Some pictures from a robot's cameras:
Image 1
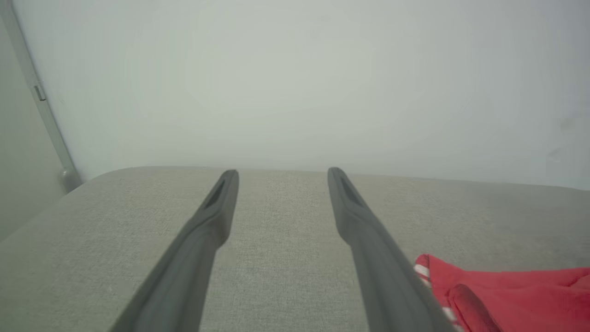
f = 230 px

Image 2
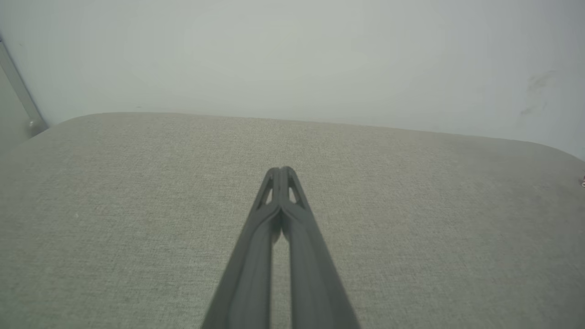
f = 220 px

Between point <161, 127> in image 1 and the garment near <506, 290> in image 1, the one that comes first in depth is the garment near <506, 290> in image 1.
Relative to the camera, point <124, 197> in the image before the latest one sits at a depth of 34.6 centimeters.
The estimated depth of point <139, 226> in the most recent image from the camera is 20.1 centimeters.
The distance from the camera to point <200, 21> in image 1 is 48.8 centimeters.
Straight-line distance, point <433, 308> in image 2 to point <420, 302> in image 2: 1.1 centimeters.
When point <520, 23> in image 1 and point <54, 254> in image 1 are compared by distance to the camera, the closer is point <54, 254> in image 1.
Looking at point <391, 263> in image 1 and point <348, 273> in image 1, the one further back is point <348, 273> in image 1.
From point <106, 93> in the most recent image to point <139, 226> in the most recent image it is 55.0 centimeters.
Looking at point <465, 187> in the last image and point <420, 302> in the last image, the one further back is point <465, 187> in the last image.
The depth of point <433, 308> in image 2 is 17.2 centimeters.
